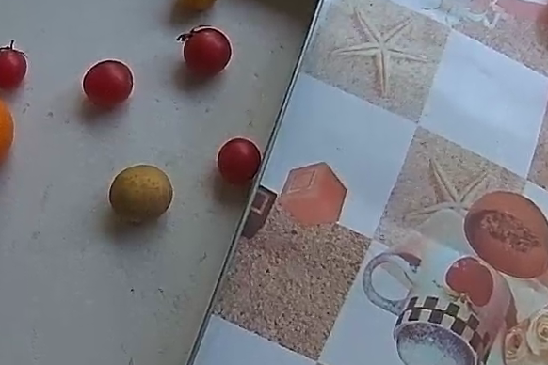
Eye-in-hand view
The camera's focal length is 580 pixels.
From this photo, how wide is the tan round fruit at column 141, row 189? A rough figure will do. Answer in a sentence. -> The tan round fruit at column 141, row 189 has a width of 3 cm.
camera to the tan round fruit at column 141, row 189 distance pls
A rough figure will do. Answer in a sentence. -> The image puts the tan round fruit at column 141, row 189 at a depth of 25 cm.
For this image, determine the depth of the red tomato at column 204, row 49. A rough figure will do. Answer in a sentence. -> The red tomato at column 204, row 49 appears at a camera distance of 27 cm.
